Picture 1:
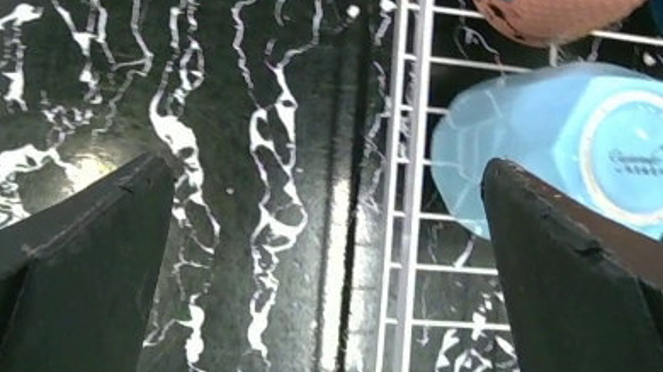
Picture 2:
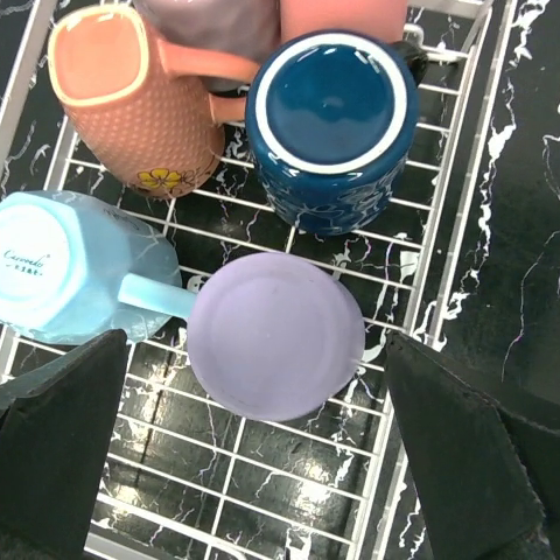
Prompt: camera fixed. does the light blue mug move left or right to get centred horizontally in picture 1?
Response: left

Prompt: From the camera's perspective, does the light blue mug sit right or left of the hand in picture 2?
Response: left

